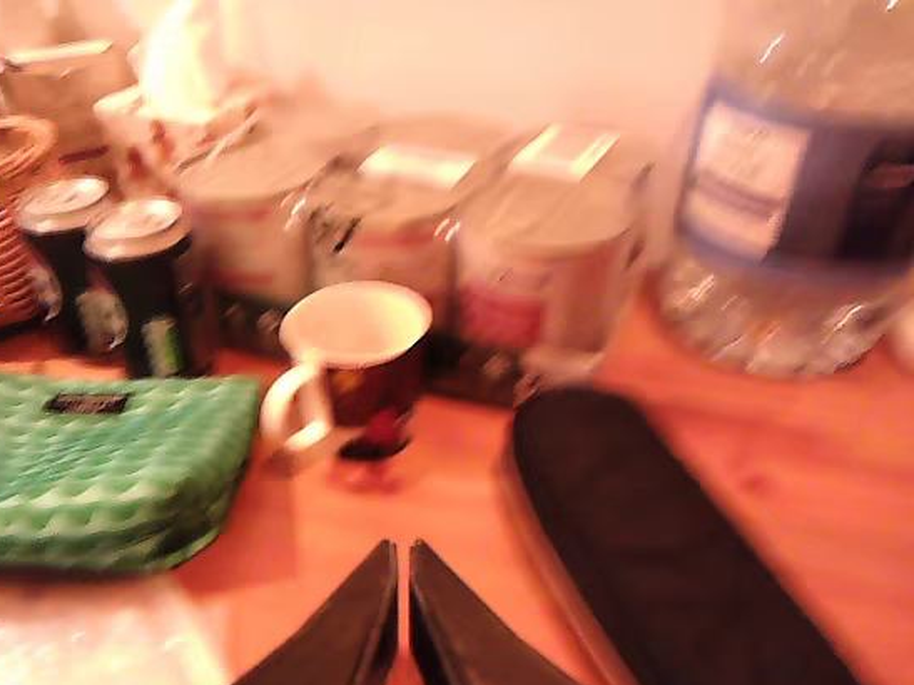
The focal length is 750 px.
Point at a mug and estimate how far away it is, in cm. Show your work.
Pixel: (351, 334)
Edge pixels: (331, 443), (368, 280)
Span in the image = √((368 − 331)² + (443 − 280)²) = 167 px
True span ≈ 10.2 cm
Distance = focal length × true span ÷ span in the image = 750 × 10.2 ÷ 167 = 45.8 cm
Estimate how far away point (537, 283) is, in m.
0.430
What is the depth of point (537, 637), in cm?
35.9
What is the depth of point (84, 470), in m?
0.385
